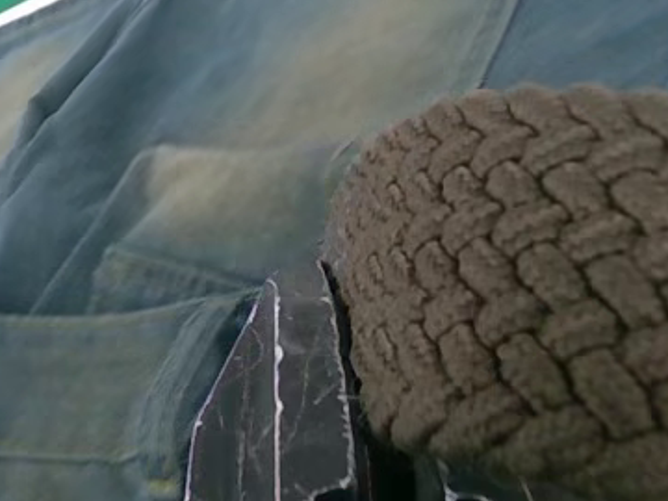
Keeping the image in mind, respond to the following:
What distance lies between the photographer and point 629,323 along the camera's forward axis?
5.6 centimetres

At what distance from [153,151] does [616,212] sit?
0.745ft

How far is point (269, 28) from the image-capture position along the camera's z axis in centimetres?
30.0

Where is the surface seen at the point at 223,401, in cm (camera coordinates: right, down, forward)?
(-1.0, 1.4, 6.8)

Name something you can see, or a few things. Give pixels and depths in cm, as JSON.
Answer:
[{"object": "brown braid", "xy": [613, 290], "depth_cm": 5.7}]

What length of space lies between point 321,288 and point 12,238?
0.757ft

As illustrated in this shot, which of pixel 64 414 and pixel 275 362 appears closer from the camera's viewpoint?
pixel 275 362

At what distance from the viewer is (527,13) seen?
23.0cm

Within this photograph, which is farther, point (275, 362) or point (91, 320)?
point (91, 320)

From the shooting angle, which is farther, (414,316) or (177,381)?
(177,381)

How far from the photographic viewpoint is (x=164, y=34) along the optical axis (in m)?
0.334

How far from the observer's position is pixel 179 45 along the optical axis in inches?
12.75

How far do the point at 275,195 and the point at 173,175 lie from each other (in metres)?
0.049

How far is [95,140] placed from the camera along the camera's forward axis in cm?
29.1

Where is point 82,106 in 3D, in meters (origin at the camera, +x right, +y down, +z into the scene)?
(-0.108, -0.061, 0.304)

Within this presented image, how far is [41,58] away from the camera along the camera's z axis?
41.4cm

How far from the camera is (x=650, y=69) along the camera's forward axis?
7.63 inches

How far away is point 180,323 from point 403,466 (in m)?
0.147
